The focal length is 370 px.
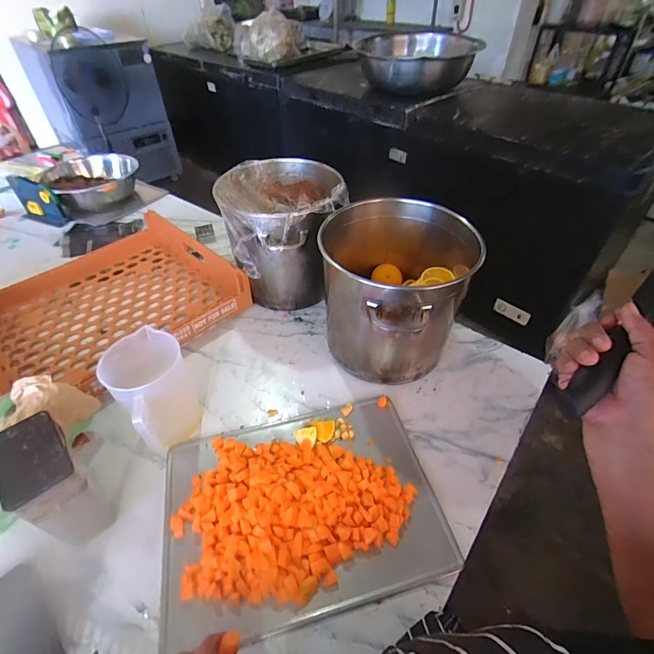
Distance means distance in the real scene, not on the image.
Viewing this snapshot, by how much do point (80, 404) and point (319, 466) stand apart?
17.73 inches

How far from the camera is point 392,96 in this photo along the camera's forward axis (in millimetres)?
1999

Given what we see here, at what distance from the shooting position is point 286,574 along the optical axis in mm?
552

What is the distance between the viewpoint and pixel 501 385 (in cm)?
81.2

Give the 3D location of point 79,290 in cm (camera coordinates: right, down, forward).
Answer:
(-70.5, -10.5, 105.8)

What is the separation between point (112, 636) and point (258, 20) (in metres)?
2.629

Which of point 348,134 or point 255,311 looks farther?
point 348,134

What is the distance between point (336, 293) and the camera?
73.8cm

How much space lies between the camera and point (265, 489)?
631 mm

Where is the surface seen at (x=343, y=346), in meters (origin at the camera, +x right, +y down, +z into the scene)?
(0.035, 0.042, 0.801)

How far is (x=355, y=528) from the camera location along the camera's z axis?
1.939 ft

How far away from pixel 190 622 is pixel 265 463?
0.790 feet

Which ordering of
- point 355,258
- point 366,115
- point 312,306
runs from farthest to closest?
point 366,115 → point 312,306 → point 355,258

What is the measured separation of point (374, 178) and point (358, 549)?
2115 millimetres

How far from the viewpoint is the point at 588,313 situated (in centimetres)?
139.8

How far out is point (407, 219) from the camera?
77.3 centimetres

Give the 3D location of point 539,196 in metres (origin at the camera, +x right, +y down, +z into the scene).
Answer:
(0.775, -0.476, 1.351)

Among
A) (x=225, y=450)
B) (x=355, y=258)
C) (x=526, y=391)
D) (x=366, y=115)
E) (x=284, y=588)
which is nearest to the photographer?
(x=284, y=588)

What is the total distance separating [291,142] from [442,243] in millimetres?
1983

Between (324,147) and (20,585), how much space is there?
243.2cm

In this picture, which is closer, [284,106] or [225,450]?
[225,450]

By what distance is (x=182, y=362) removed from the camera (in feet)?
2.239

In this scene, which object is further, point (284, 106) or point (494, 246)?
point (284, 106)
